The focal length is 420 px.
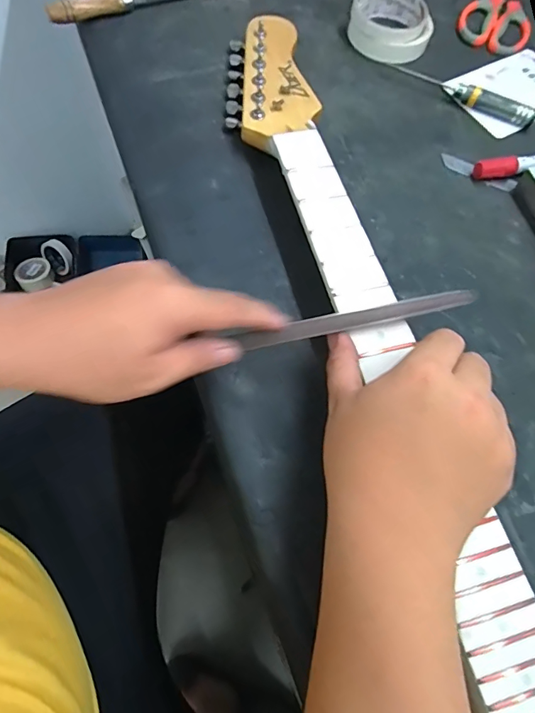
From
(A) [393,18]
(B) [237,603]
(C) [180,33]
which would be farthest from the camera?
(B) [237,603]

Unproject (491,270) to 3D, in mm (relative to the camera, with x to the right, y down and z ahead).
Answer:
(197, -76, 395)

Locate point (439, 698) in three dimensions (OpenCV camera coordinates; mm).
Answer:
(78, 157, 194)

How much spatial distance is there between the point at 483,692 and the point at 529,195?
0.403 meters

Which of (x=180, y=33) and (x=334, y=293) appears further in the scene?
(x=180, y=33)

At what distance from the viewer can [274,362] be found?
0.340 m

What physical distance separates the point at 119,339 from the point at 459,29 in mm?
579

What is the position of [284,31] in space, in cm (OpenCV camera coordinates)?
(1.5, -34.2, 45.8)

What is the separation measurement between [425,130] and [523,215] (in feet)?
0.434

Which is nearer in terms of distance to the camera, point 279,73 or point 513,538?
point 513,538

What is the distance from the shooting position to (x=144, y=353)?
23.3 centimetres

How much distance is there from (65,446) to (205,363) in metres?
0.252

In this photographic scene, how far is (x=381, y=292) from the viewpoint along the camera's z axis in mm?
337

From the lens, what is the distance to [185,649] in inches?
33.72

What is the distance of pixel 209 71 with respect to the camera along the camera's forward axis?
46.0 cm

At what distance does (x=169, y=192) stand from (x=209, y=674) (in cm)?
83.7

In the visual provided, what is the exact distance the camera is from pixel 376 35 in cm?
49.1

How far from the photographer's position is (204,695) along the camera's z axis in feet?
2.399

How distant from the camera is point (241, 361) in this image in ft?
1.091

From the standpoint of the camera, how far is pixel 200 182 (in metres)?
0.401

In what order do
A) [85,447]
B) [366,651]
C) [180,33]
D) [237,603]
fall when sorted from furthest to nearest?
[237,603] > [180,33] > [85,447] > [366,651]

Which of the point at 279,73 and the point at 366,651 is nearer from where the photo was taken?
the point at 366,651

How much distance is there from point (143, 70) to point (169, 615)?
1.049 metres
